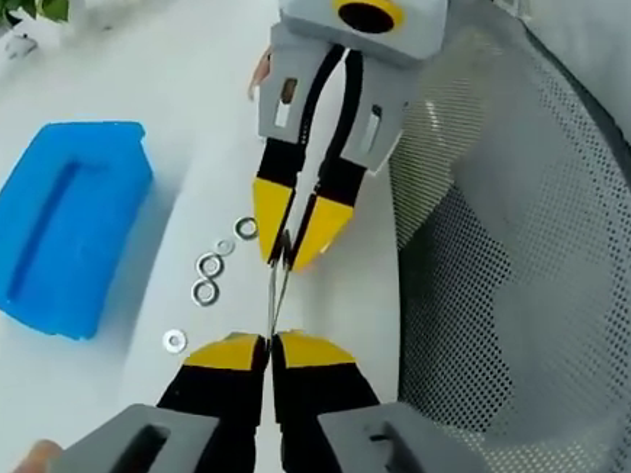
The distance from the camera to the surface at 499,343 exceeds that to the surface at 106,415 by 0.04 metres.
Along the camera's viewing axis, the surface at 77,61 is 0.33 metres out.
Along the camera's viewing axis, the surface at 324,350 is 0.10 metres out.
